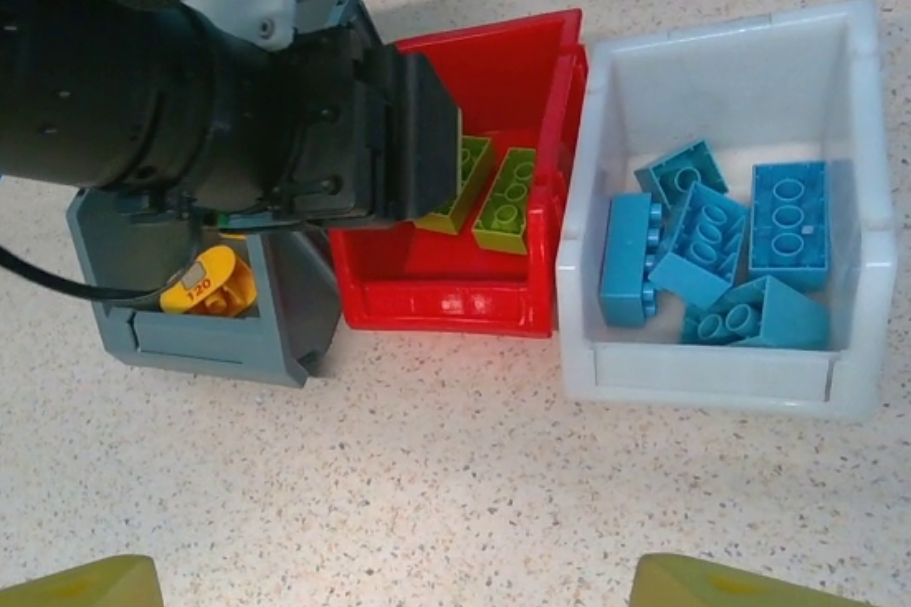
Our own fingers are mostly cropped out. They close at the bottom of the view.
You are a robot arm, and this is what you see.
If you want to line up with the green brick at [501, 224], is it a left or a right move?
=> Right.
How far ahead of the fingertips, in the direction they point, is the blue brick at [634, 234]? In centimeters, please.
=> About 24.8 cm.
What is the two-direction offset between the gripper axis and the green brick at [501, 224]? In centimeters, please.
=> Right 6.5 cm, then down 2.9 cm.
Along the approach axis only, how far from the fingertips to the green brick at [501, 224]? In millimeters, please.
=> About 296 mm.
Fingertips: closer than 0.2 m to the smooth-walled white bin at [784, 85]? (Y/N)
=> N.
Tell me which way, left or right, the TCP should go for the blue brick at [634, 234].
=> Right.
